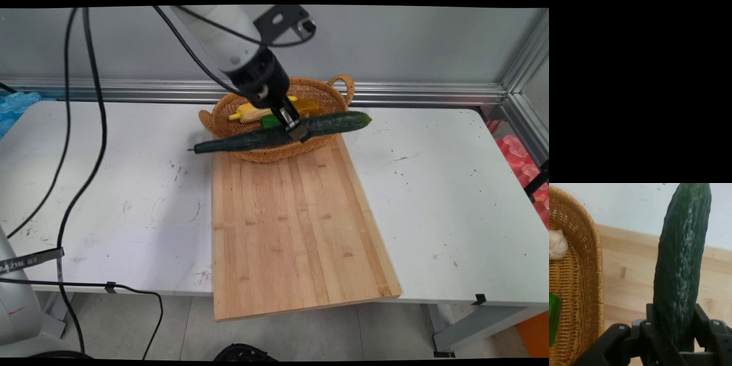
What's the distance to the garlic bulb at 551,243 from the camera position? Approx. 14.2 inches
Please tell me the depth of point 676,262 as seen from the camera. Approx. 6.0 inches
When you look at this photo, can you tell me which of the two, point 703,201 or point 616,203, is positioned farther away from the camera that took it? Point 616,203
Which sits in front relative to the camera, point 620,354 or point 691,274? Point 620,354
